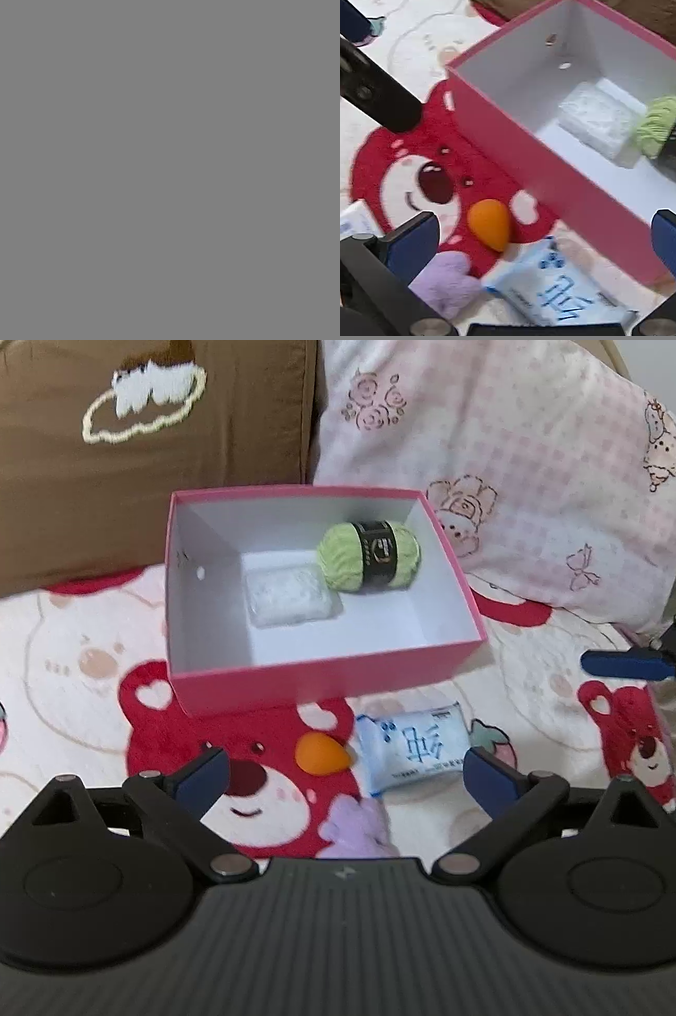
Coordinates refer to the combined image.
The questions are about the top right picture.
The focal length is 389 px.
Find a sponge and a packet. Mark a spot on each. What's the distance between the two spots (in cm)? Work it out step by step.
Sponge: at (489, 224), depth ≈ 35.3 cm
Packet: at (556, 289), depth ≈ 33.5 cm
Difference across the image ≈ 8.6 cm
Depth difference = 35.3 − 33.5 = 1.8 cm
Distance = √(difference across the image² + depth difference²) = √(8.6² + 1.8²) = 8.8 cm
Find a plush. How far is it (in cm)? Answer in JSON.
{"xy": [446, 280], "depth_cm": 31.9}
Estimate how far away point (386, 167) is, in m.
0.394
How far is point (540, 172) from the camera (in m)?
0.351
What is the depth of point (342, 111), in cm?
43.2
